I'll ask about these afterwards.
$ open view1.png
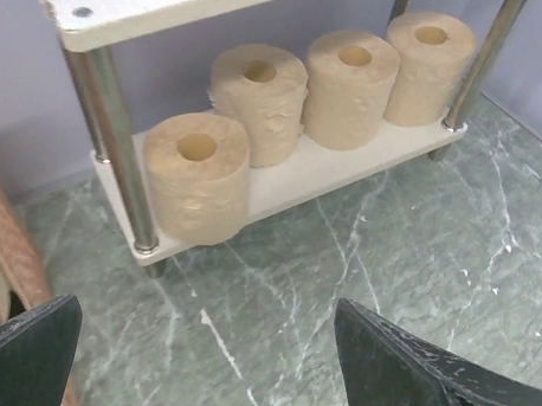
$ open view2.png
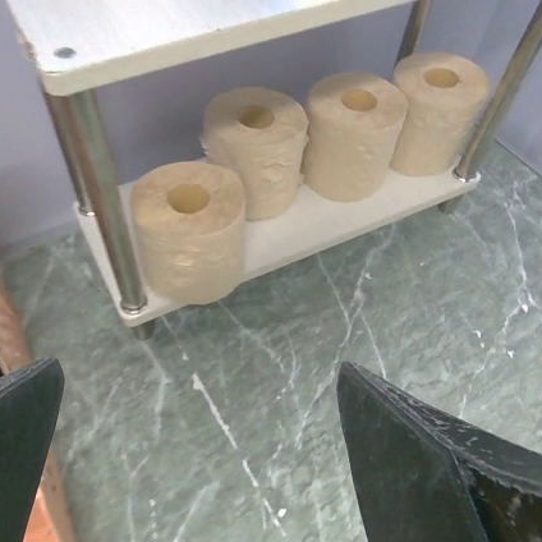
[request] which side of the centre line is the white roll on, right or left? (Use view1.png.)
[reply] right
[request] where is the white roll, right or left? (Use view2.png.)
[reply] right
